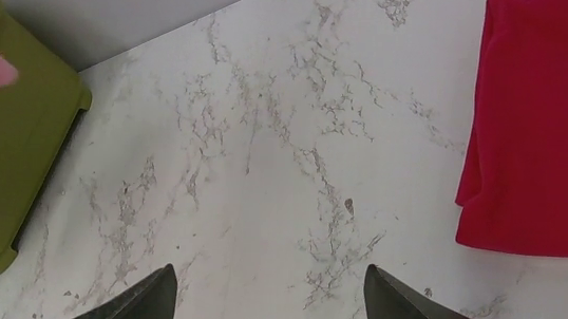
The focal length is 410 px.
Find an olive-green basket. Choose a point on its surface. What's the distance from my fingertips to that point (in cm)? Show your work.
Where the fingertips would meet: at (269, 278), depth ≈ 14.9 cm
Olive-green basket: at (0, 137), depth ≈ 53.4 cm
Forward = object depth − fingertip depth = 53.4 − 14.9 = 38.5 cm
Right of the fingertips ≈ -35.7 cm
Down from the fingertips ≈ -12.9 cm
Distance = √(forward² + right² + down²) = √(38.5² + (-35.7)² + (-12.9)²) = 54.1 cm
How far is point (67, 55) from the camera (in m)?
0.686
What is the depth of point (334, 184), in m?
0.354
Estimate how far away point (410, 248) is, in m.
0.299
